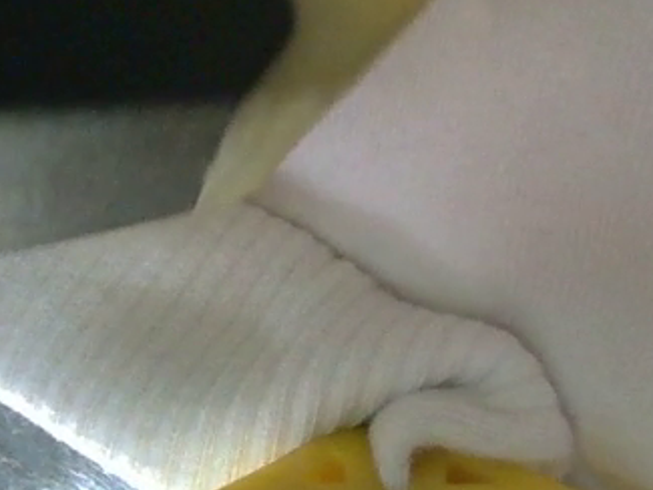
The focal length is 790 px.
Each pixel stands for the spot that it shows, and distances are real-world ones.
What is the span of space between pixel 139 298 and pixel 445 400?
1.60 inches

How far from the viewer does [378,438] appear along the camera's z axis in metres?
0.086

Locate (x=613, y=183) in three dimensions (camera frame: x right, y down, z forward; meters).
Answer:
(0.030, -0.006, 0.078)

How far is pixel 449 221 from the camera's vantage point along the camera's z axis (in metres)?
0.091

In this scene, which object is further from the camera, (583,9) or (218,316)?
(218,316)

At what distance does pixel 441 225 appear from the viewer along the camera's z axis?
0.092m

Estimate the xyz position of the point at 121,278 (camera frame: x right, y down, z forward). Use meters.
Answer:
(-0.026, 0.004, 0.104)

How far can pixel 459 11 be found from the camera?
78 millimetres

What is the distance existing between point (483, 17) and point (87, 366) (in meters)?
0.065

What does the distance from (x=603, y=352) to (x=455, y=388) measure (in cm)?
1.8

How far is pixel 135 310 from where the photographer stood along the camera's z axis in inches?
4.03

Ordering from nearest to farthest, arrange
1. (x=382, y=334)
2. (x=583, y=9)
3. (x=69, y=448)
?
1. (x=583, y=9)
2. (x=382, y=334)
3. (x=69, y=448)

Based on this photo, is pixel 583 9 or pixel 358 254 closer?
pixel 583 9

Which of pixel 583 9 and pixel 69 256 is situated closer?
pixel 583 9

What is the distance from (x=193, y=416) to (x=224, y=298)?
1.4 centimetres

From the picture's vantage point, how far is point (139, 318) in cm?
10.2

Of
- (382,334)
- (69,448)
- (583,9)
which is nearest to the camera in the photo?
(583,9)

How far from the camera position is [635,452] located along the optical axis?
0.302 ft

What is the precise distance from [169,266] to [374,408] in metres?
0.032

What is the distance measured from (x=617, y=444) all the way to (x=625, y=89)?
0.044 meters

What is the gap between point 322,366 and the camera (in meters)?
0.091

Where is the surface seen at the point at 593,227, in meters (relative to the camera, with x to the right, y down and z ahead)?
(0.029, -0.002, 0.082)

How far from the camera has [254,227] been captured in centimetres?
10.1
